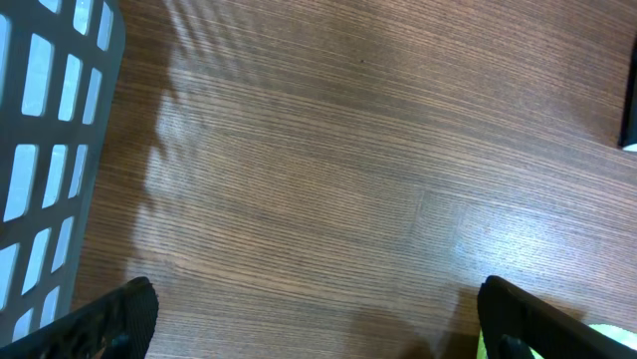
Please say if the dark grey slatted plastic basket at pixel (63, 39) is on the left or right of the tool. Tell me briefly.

I'd say left.

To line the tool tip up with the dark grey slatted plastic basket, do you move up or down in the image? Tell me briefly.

Up, as the camera sees it.

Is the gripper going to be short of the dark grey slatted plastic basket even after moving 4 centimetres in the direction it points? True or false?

True

